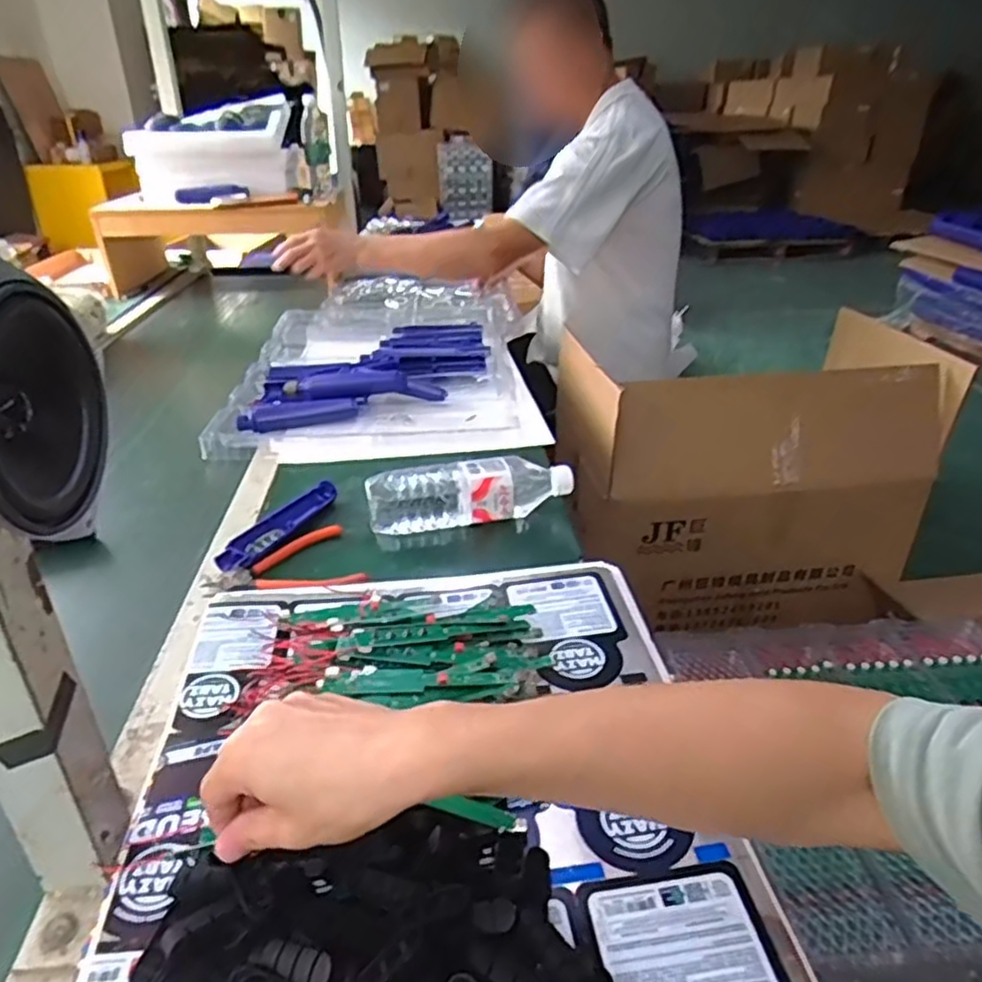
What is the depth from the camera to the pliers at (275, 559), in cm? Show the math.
Opposite edges: (204, 586), (364, 573)
Real span across the line of sight ≈ 15.9 cm
Apparent span = sqrt((364 - 204)^2 + (586 - 573)^2) = 161 px
Focal length ≈ 700 px
Distance from the camera = focal length * real span / apparent span = 700 * 15.9 / 161 = 69.1 cm
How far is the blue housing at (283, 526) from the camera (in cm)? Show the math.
Opposite edges: (218, 569), (336, 488)
Real span across the line of sight ≈ 15.6 cm
Apparent span = sqrt((336 - 218)^2 + (569 - 488)^2) = 143 px
Distance from the camera = focal length * real span / apparent span = 700 * 15.6 / 143 = 76.4 cm
